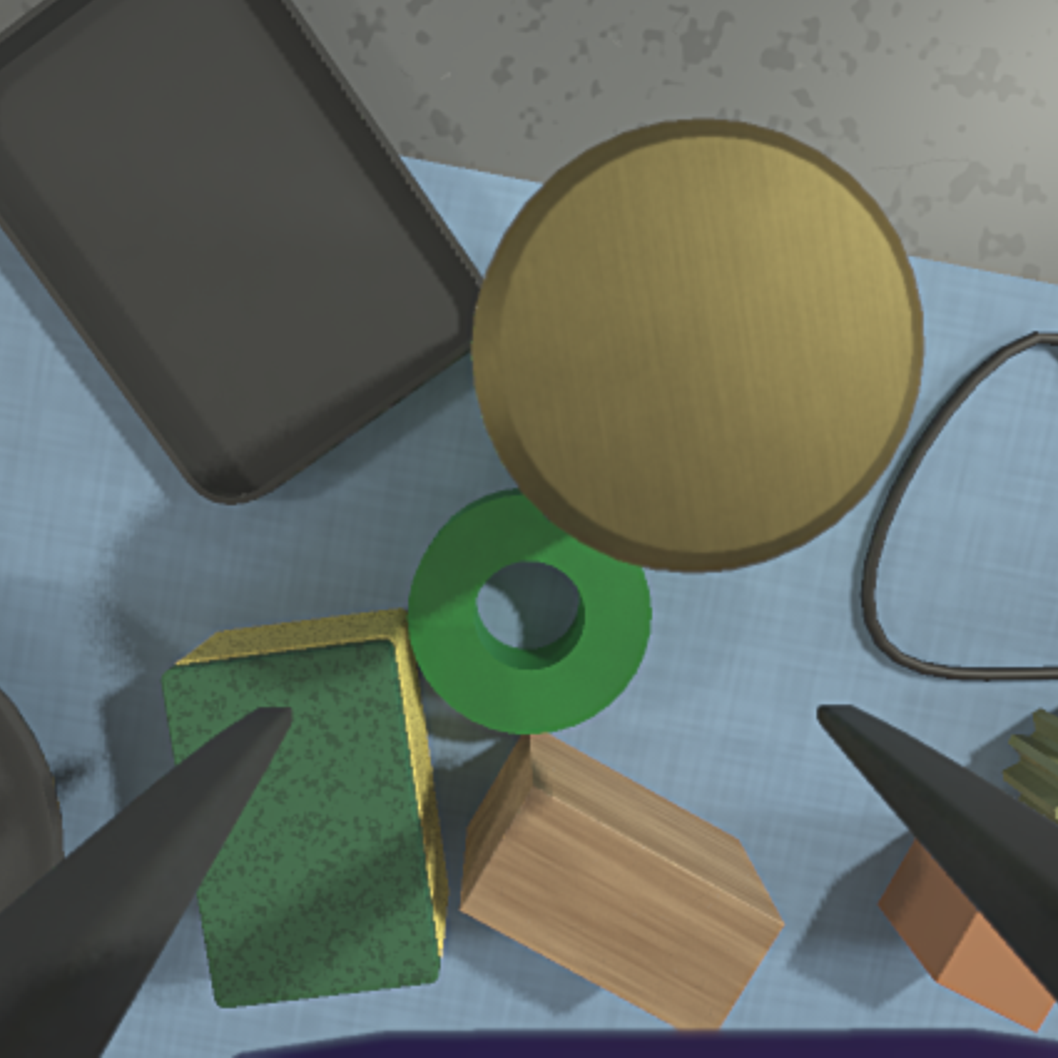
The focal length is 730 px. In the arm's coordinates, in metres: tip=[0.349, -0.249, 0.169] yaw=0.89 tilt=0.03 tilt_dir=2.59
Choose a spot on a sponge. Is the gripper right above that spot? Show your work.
Sponge: at (322, 812)
Spot straight below the gripper: (536, 601)
Error right in the picture ≈ -0.058 m
Error up in the picture ≈ -0.047 m
Picture right, in the arm's axes = (cos(yaw), sin(yaw)) = (cos(0.89), sin(0.89)) = (0.629, 0.777)
Picture up, in the arm's axes = (-sin(yaw), cos(yaw)) = (-0.777, 0.629)
Move = error right × picture right + error up × picture up = -0.058 × (0.629, 0.777) + (-0.047) × (-0.777, 0.629) = (0.000, -0.075) m
Goal = tip + move = (0.349, -0.249) + (0.000, -0.075) = (0.349, -0.324) m
Distance to move = √(0.000² + (-0.075)²) = 0.075 m
Lined up (within 0.02 m)? 0.075 ≥ 0.02, so no
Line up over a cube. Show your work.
Cube: at (959, 942)
Spot straight below the gripper: (536, 601)
Error right in the picture ≈ 0.116 m
Error up in the picture ≈ -0.088 m
Picture right, in the arm's axes = (cos(yaw), sin(yaw)) = (cos(0.89), sin(0.89)) = (0.629, 0.777)
Picture up, in the arm's axes = (-sin(yaw), cos(yaw)) = (-0.777, 0.629)
Move = error right × picture right + error up × picture up = 0.116 × (0.629, 0.777) + (-0.088) × (-0.777, 0.629) = (0.141, 0.035) m
Goal = tip + move = (0.349, -0.249) + (0.141, 0.035) = (0.490, -0.214) m
Distance to move = √(0.141² + 0.035²) = 0.145 m
Lined up already (within 0.02 m)? 0.145 ≥ 0.02, so no
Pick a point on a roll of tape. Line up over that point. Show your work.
Roll of tape: at (519, 673)
Spot straight below the gripper: (536, 601)
Error right in the picture ≈ -0.005 m
Error up in the picture ≈ -0.016 m
Picture right, in the arm's axes = (cos(yaw), sin(yaw)) = (cos(0.89), sin(0.89)) = (0.629, 0.777)
Picture up, in the arm's axes = (-sin(yaw), cos(yaw)) = (-0.777, 0.629)
Move = error right × picture right + error up × picture up = -0.005 × (0.629, 0.777) + (-0.016) × (-0.777, 0.629) = (0.009, -0.014) m
Goal = tip + move = (0.349, -0.249) + (0.009, -0.014) = (0.358, -0.263) m
Distance to move = √(0.009² + (-0.014)²) = 0.017 m
Lined up already (within 0.02 m)? 0.017 < 0.02, so yes
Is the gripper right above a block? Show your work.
Block: at (616, 884)
Spot straight below the gripper: (536, 601)
Error right in the picture ≈ 0.020 m
Error up in the picture ≈ -0.066 m
Picture right, in the arm's axes = (cos(yaw), sin(yaw)) = (cos(0.89), sin(0.89)) = (0.629, 0.777)
Picture up, in the arm's axes = (-sin(yaw), cos(yaw)) = (-0.777, 0.629)
Move = error right × picture right + error up × picture up = 0.020 × (0.629, 0.777) + (-0.066) × (-0.777, 0.629) = (0.064, -0.026) m
Goal = tip + move = (0.349, -0.249) + (0.064, -0.026) = (0.413, -0.275) m
Distance to move = √(0.064² + (-0.026)²) = 0.069 m
Lined up (within 0.02 m)? 0.069 ≥ 0.02, so no
